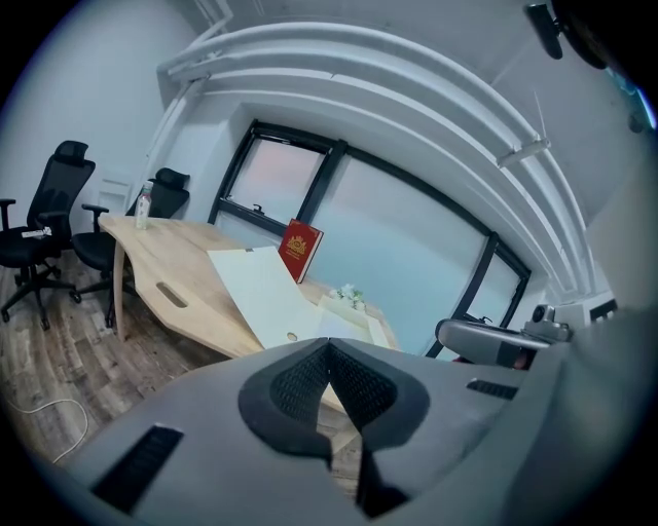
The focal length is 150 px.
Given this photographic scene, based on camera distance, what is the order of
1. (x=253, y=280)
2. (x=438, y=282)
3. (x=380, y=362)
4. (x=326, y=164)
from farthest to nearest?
1. (x=438, y=282)
2. (x=326, y=164)
3. (x=253, y=280)
4. (x=380, y=362)

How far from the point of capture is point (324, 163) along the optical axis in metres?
1.13

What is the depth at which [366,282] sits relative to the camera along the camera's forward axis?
131.0cm

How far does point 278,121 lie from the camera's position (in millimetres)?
1072

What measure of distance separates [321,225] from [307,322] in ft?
3.17

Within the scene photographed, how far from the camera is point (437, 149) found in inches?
31.89

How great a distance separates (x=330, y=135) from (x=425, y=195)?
95.6cm

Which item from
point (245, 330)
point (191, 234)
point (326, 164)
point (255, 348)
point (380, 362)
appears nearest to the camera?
point (380, 362)

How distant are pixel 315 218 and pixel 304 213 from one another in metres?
0.12

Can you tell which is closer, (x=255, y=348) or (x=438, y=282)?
(x=255, y=348)

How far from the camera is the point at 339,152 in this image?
110.2 centimetres

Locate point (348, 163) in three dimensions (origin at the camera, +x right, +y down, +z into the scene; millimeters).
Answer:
(184, -857, 1198)

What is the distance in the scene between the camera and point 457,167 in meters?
0.81

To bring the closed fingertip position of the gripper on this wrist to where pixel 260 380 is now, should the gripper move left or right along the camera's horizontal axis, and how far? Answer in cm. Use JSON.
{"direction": "left", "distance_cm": 3.5}

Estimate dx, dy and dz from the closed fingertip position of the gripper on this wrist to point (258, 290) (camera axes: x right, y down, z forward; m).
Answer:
(-0.173, 0.012, 0.248)

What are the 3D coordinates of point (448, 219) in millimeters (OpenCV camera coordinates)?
(1106, -400, 1172)

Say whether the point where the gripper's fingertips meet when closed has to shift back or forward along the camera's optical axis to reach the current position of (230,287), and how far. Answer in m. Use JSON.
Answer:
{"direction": "forward", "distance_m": 0.170}

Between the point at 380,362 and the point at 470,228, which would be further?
the point at 470,228

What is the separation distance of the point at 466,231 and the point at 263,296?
172.0 centimetres

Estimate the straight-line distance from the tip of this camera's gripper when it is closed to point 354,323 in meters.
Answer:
0.50

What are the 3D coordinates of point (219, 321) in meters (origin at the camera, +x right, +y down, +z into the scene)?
(-0.241, 0.130, 0.299)

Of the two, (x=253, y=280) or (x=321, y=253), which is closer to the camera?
(x=253, y=280)

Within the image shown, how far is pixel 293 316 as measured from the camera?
434 mm

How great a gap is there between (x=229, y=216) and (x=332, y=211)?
3.238 feet

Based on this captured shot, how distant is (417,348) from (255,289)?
67.01 inches

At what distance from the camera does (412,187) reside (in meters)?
1.17

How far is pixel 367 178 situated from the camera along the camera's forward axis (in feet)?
3.94
